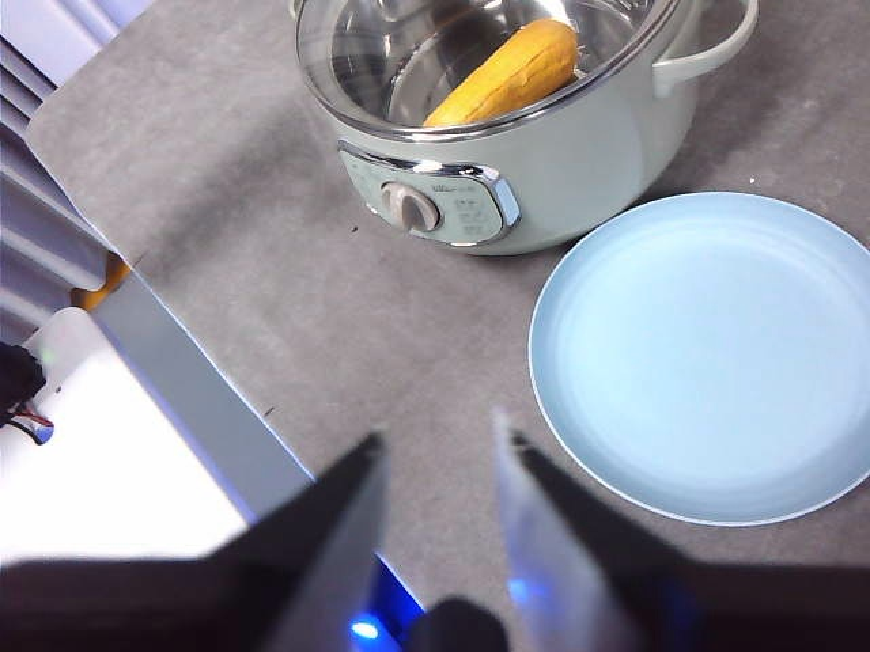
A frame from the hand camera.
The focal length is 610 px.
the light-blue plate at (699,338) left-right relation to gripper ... Right.
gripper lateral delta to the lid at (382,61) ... Left by 44 millimeters.
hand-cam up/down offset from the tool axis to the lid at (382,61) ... Up by 88 millimeters.
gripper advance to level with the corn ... 316 millimeters.
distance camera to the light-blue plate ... 364 millimeters.
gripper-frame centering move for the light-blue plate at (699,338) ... Right by 151 millimeters, down by 68 millimeters.
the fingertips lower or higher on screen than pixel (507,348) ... Lower.
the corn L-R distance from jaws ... Right by 57 millimeters.
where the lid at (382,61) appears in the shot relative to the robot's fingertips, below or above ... Above.
